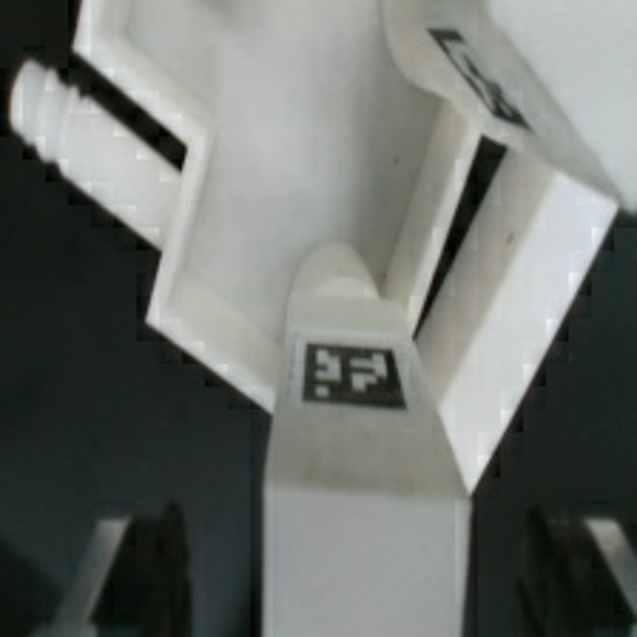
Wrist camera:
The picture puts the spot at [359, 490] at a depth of 6.7 cm.
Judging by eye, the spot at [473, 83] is 9.7 cm from the camera.
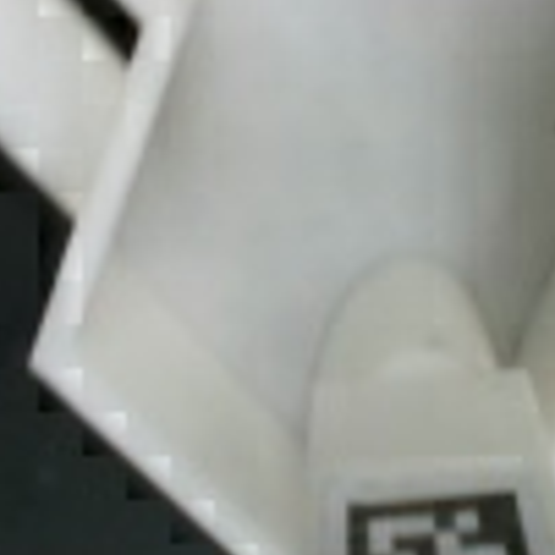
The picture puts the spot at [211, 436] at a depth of 13.4 cm.
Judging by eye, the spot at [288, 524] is 13.4 cm from the camera.
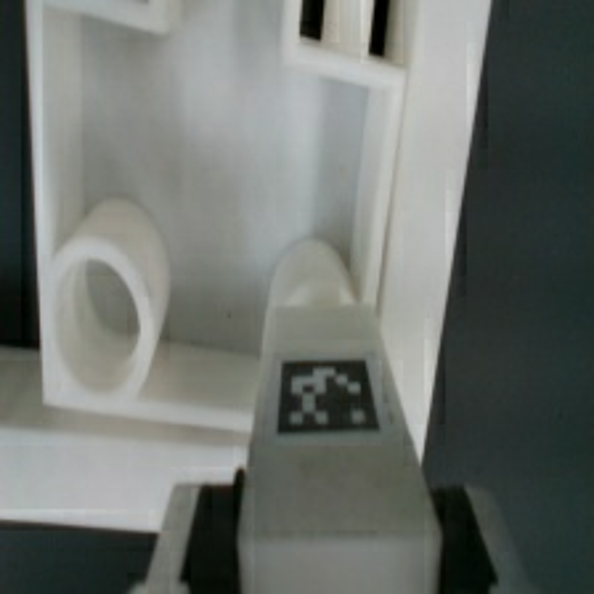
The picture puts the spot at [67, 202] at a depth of 13.4 cm.
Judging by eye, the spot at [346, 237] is 15.6 cm from the camera.
